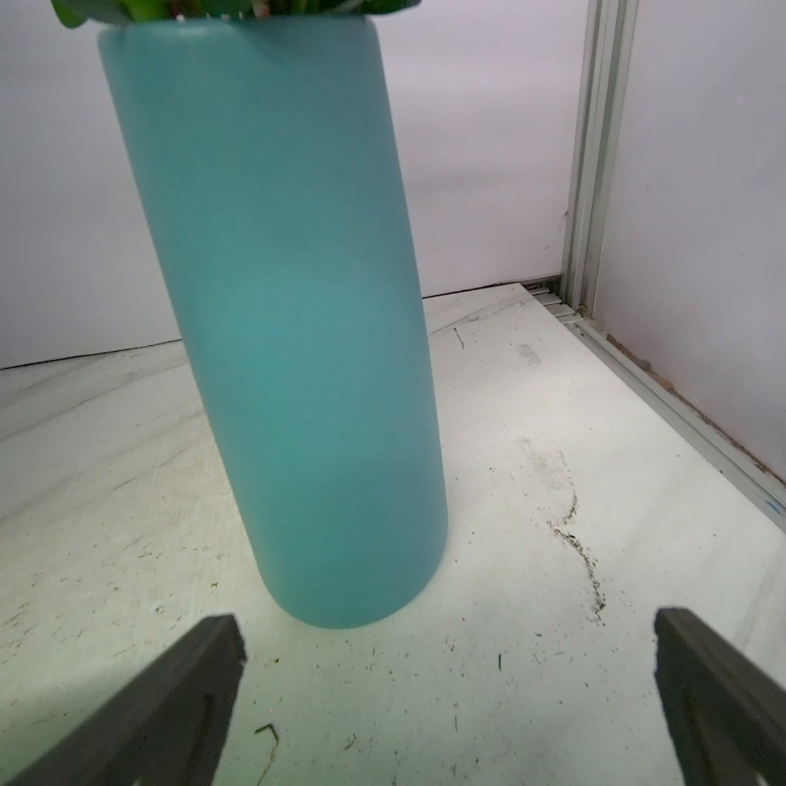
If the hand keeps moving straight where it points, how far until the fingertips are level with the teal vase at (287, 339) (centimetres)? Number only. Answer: 5.7
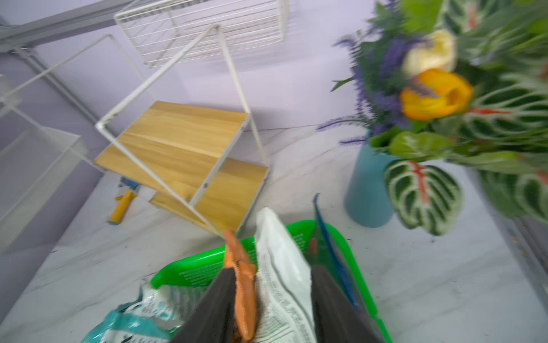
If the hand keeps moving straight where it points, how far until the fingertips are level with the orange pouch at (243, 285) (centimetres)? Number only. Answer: 10.8
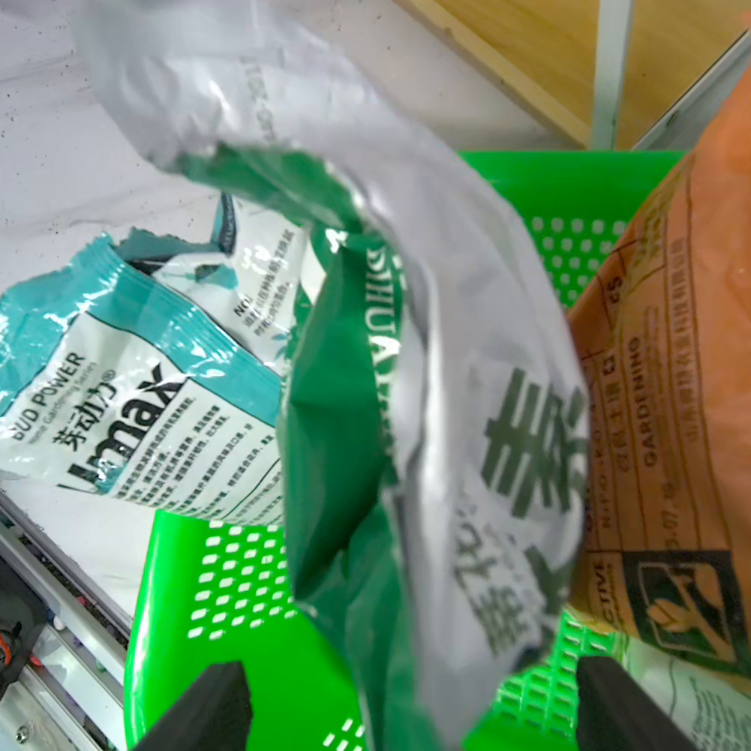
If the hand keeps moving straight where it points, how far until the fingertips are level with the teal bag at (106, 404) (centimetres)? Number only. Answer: 7.3
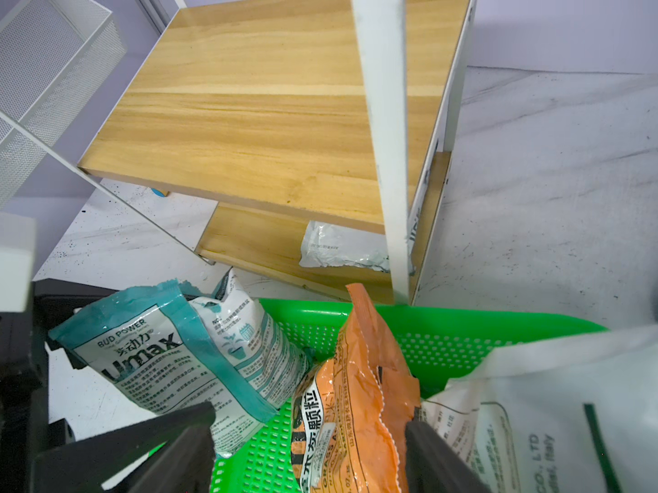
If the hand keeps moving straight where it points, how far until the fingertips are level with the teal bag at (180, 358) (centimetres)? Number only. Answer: 10.5
